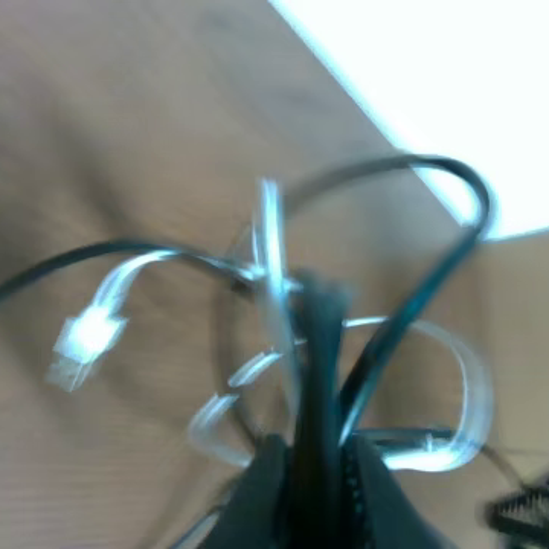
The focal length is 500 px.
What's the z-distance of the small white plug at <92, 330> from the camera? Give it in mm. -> Estimated at 245 millimeters.
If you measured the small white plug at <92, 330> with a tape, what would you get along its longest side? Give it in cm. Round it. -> I make the small white plug at <92, 330> about 4 centimeters.
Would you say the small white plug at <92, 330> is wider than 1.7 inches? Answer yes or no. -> no
